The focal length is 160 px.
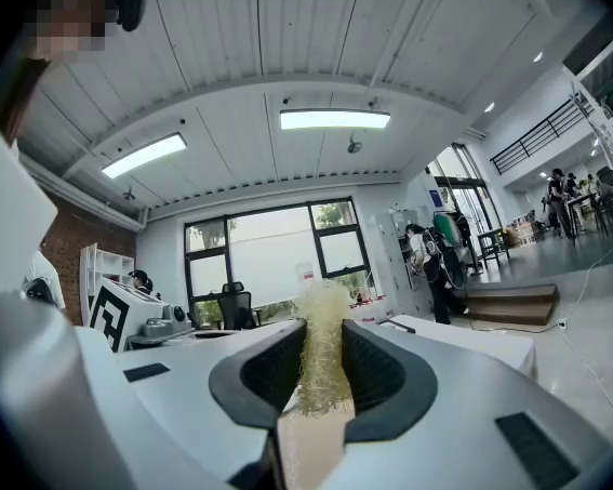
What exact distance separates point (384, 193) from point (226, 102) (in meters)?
3.279

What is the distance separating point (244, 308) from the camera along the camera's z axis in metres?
2.516

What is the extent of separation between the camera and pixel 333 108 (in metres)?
1.363

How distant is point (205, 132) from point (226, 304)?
96.95 inches

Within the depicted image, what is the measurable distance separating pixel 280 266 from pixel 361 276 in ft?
5.339

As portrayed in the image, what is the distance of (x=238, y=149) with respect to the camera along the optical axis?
208.7cm

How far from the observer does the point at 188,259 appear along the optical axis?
9.974ft

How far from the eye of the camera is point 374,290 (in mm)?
2861

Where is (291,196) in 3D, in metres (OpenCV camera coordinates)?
(-0.308, -0.961, 3.150)

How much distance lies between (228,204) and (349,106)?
104.95 inches

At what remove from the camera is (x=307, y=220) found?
3.361 m

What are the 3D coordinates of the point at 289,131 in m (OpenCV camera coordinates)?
(-0.263, -1.539, 1.949)

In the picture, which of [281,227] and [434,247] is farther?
[281,227]

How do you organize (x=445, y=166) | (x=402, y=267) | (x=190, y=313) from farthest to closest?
(x=445, y=166)
(x=190, y=313)
(x=402, y=267)

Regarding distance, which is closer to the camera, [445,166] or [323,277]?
[323,277]

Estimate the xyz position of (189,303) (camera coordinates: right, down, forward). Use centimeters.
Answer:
(-236.2, 116.9, 286.9)

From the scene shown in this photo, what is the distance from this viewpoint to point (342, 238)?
10.844 feet

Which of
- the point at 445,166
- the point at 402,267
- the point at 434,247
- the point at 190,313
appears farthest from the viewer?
the point at 445,166

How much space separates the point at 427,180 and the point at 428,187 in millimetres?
258

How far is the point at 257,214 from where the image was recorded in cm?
332.5

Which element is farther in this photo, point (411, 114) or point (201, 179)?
point (201, 179)

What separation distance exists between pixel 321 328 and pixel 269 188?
3.214 meters

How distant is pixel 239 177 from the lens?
106.68 inches
